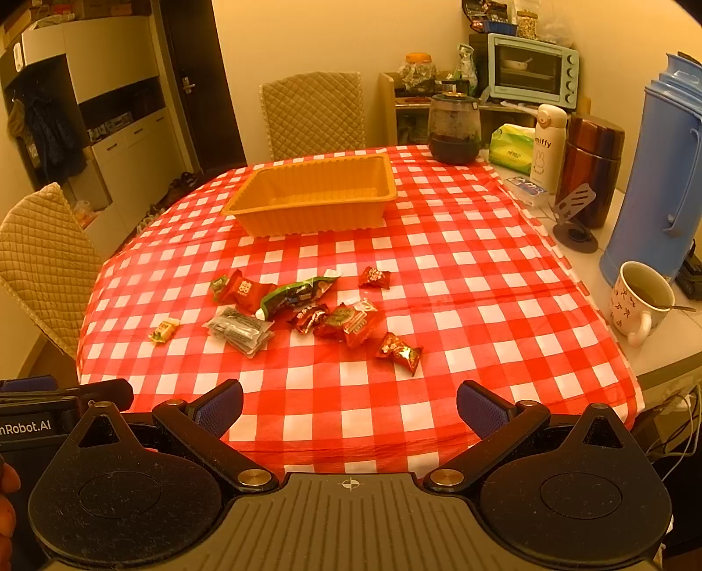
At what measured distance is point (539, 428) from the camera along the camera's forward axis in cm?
7.3

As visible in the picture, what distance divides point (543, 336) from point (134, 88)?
133.40 inches

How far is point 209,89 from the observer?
99.30 inches

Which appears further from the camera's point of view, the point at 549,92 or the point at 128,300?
the point at 549,92

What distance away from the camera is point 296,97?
3.839 ft

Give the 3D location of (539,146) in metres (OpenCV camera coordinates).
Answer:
(0.378, -0.314, 0.523)

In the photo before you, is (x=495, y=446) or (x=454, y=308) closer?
(x=495, y=446)

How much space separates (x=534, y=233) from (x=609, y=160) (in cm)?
20.4

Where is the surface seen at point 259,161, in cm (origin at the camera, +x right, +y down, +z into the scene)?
(-48.3, -75.6, 158.7)

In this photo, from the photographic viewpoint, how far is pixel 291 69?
4.096ft

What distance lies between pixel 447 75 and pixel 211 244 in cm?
139.6

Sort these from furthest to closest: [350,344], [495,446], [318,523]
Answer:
[350,344] > [495,446] > [318,523]

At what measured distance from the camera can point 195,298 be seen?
0.442m

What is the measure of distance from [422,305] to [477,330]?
0.236 feet

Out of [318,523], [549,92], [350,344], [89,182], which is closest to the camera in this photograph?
[318,523]

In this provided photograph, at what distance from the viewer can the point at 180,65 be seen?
2302 millimetres

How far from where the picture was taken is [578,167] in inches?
16.98

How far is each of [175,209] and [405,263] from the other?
1.930 ft

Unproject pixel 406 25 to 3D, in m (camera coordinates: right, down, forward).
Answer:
(0.257, -1.280, 1.089)

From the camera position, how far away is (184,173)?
2.839 meters

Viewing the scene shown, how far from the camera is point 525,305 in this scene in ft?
1.191

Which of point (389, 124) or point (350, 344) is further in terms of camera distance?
point (389, 124)

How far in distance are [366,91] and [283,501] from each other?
1.653 metres
